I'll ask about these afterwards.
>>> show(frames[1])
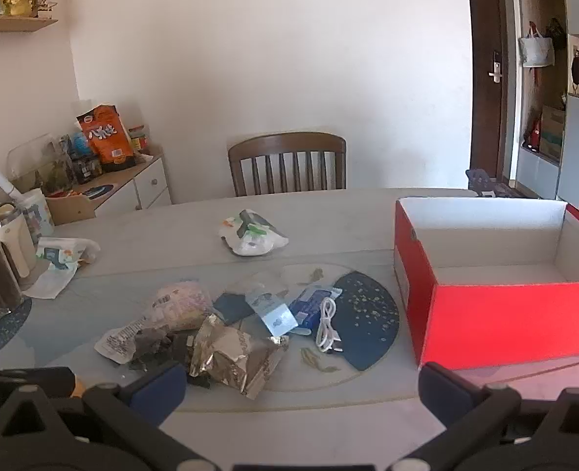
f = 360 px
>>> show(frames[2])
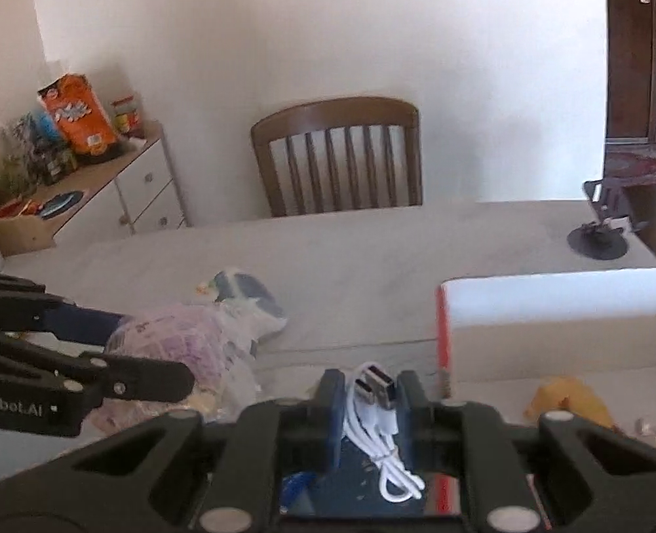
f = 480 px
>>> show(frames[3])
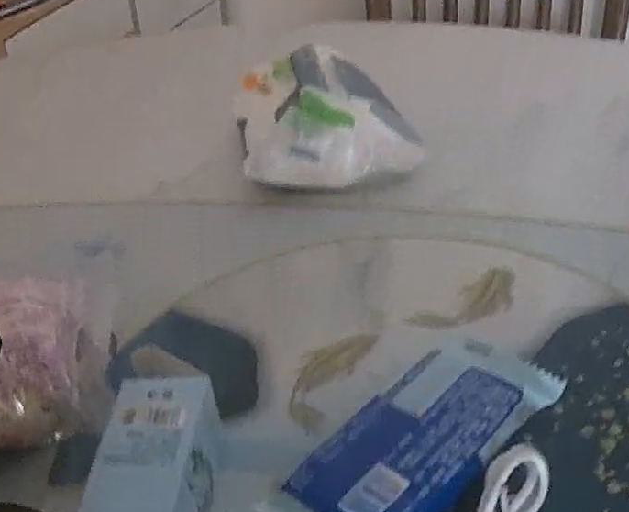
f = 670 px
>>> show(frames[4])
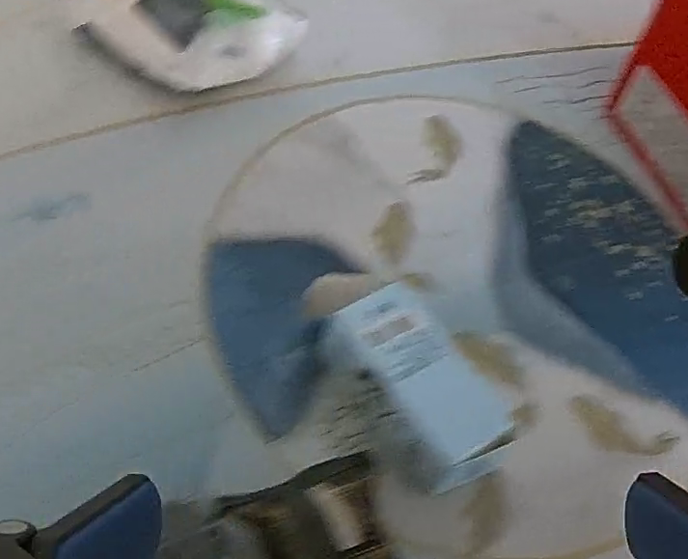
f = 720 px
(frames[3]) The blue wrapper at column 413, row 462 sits 19.3 centimeters from the camera.
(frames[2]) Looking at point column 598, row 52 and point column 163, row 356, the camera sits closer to point column 163, row 356.
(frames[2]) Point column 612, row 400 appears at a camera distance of 35.6 centimeters.
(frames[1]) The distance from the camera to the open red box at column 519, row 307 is 28.3 centimeters.
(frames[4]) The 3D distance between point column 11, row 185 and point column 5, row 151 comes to 2.4 centimeters.
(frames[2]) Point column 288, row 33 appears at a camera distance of 117.8 centimeters.
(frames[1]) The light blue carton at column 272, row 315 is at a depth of 38.0 centimeters.
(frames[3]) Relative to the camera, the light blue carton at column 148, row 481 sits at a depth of 18.1 centimeters.
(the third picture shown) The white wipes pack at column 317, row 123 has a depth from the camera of 32.7 centimeters.
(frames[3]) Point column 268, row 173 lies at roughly 33.7 centimeters from the camera.
